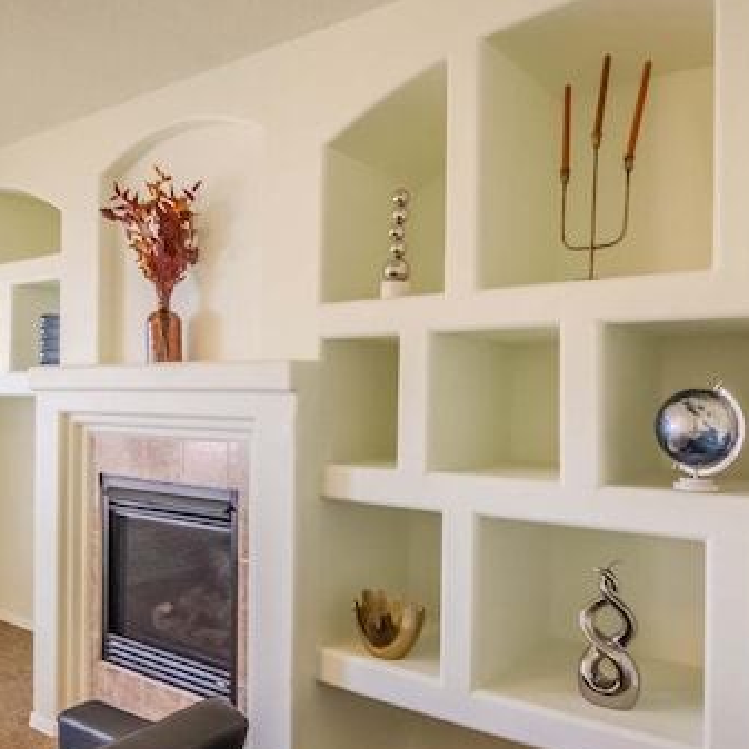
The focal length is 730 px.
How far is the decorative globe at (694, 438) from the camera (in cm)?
183.1
